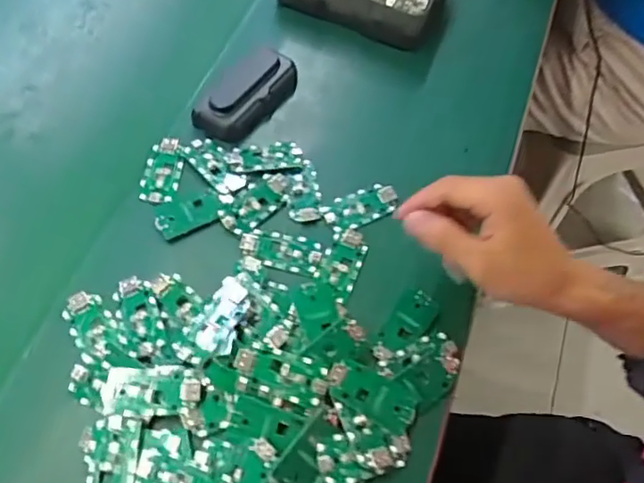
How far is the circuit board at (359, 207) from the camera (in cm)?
48.7
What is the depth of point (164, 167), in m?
0.483
